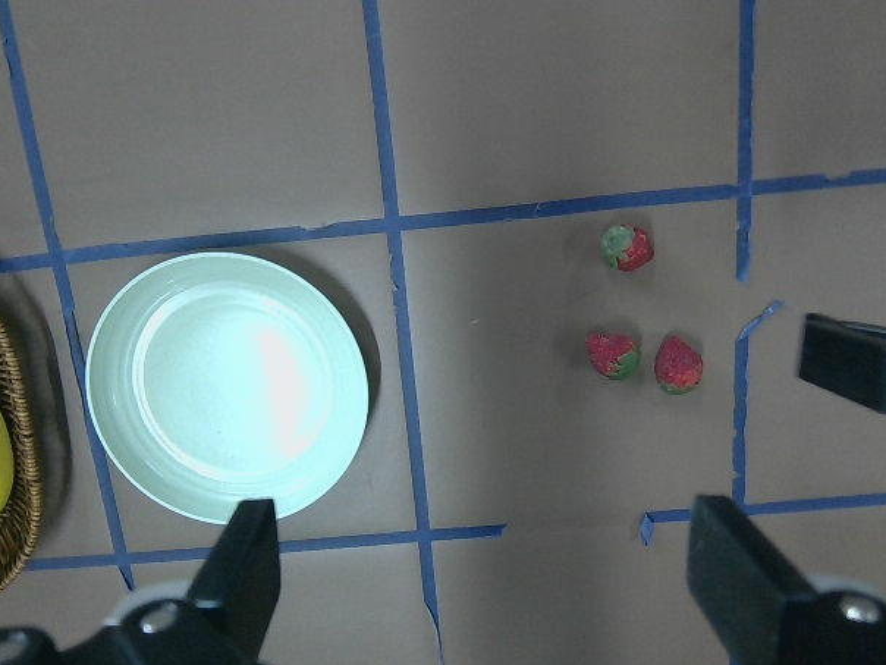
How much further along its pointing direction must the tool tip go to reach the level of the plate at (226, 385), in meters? 0.326
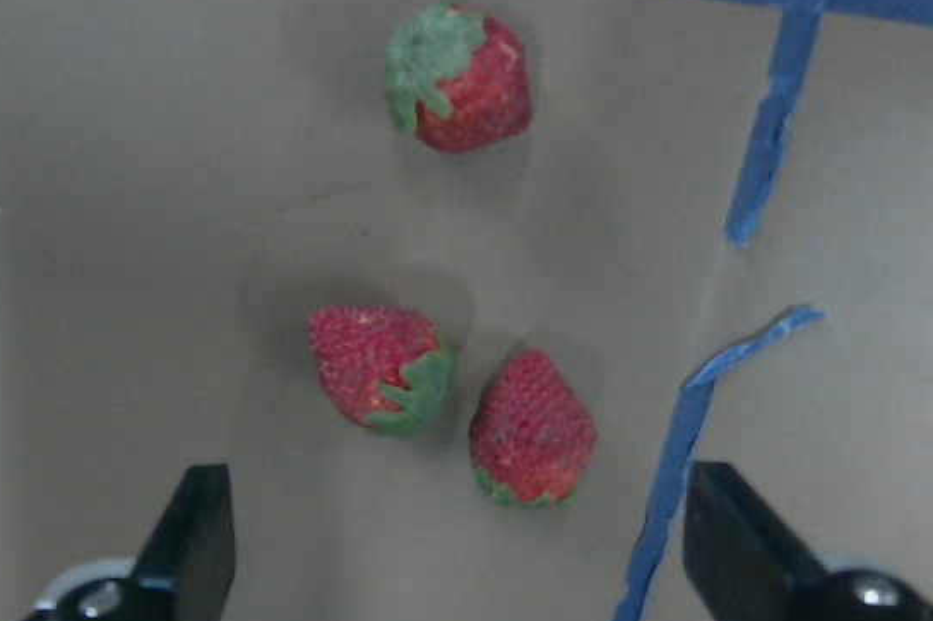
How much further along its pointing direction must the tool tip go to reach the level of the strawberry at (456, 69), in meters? 0.019
